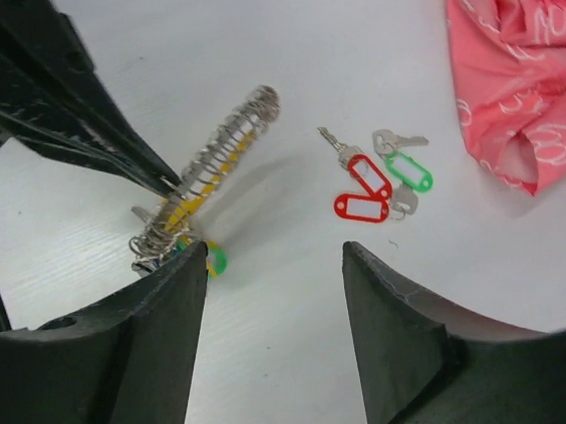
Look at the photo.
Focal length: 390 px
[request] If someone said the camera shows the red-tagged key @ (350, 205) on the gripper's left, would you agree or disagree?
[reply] Disagree
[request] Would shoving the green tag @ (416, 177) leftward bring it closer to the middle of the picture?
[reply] Yes
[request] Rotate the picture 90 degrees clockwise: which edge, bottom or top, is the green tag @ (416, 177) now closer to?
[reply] Bottom
